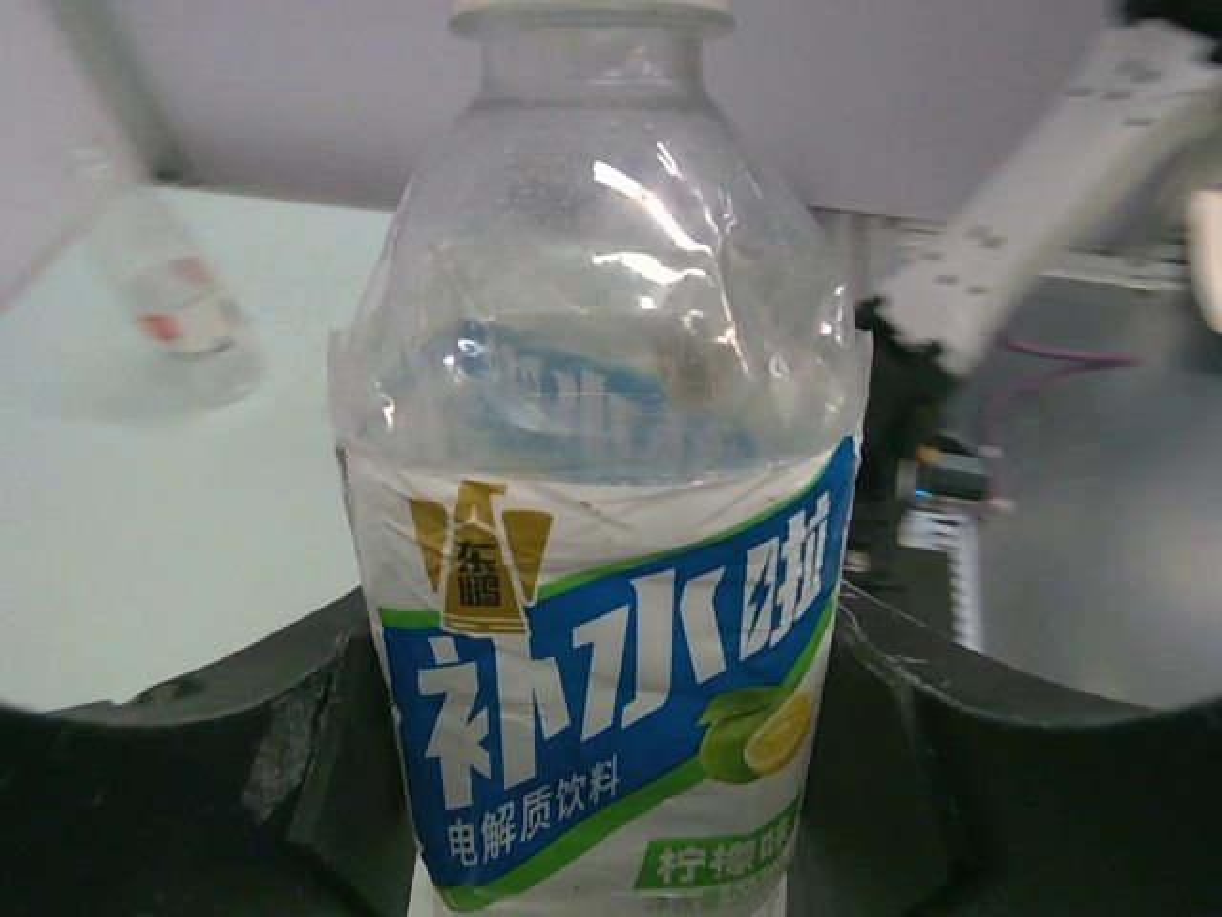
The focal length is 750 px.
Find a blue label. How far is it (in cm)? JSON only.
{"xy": [520, 753], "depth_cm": 9.1}
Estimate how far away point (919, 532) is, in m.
0.536
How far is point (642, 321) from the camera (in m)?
0.084
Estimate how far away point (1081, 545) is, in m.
0.531
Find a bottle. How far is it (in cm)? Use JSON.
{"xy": [146, 253], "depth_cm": 49.9}
